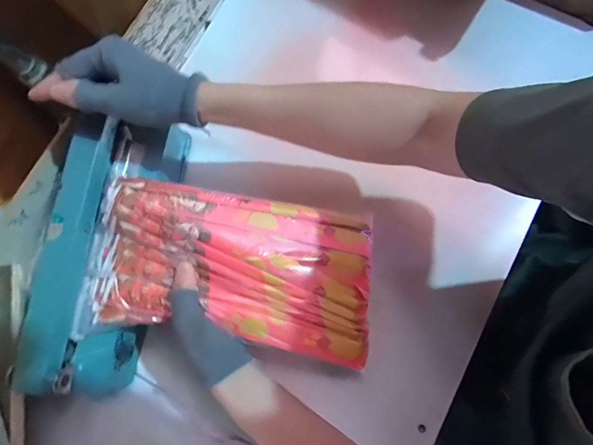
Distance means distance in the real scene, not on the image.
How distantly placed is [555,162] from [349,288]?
207 mm

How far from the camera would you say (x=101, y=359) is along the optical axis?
355mm

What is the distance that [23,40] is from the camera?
511 millimetres

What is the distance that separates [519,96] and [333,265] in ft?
0.702

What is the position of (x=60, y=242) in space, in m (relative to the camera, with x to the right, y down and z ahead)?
(-0.215, 0.018, 0.318)

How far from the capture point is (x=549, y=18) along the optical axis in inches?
18.39

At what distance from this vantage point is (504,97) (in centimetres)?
25.9

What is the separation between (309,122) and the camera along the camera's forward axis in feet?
1.052

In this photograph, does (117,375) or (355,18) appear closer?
(117,375)

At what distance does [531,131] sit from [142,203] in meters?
0.312

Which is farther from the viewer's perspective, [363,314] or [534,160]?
[363,314]

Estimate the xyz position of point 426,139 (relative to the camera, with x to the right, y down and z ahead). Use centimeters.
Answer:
(11.0, -7.0, 29.7)

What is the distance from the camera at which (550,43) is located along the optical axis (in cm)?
49.0

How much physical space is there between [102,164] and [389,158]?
27.5cm

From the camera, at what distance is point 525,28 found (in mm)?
485

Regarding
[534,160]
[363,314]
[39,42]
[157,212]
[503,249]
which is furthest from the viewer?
[39,42]

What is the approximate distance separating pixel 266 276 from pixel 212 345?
0.082m

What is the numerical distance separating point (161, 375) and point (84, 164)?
9.84 inches

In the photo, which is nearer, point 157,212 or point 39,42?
point 157,212

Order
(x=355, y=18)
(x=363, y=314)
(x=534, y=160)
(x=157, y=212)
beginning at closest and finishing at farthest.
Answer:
1. (x=534, y=160)
2. (x=157, y=212)
3. (x=363, y=314)
4. (x=355, y=18)

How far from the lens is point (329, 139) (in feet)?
1.072

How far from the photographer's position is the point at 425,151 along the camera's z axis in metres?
0.304

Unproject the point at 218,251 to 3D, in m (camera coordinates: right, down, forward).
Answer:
(-0.075, 0.028, 0.336)
